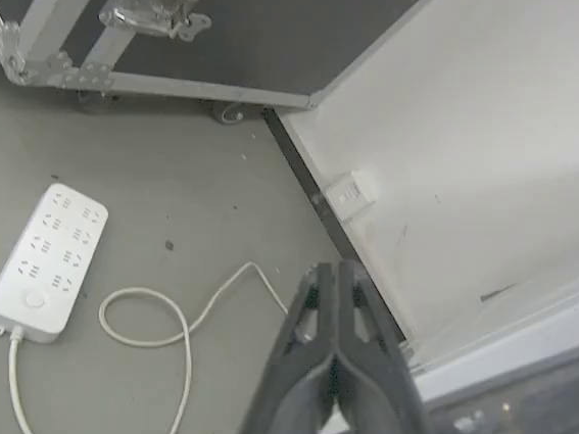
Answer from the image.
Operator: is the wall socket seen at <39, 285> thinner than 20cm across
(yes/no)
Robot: yes
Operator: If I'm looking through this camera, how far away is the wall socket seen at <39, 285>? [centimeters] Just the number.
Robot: 65.8
